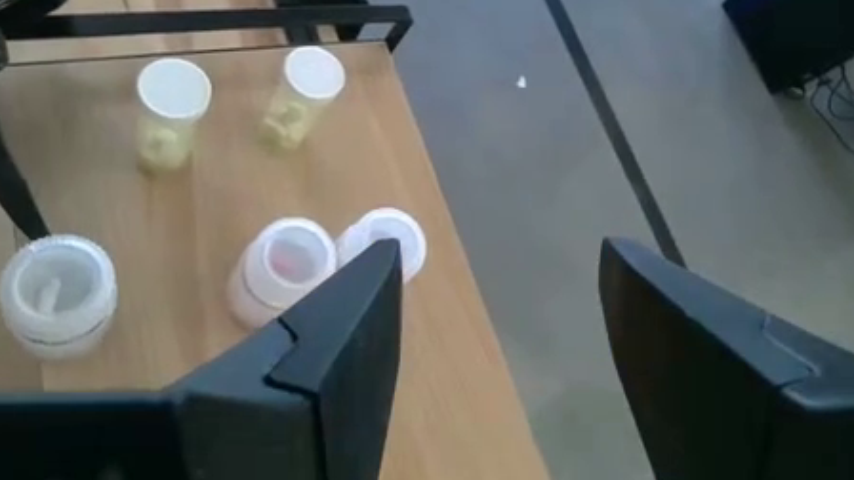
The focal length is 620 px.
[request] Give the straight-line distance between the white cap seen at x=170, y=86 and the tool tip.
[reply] The straight-line distance between the gripper tips and the white cap seen at x=170, y=86 is 7.0 inches.
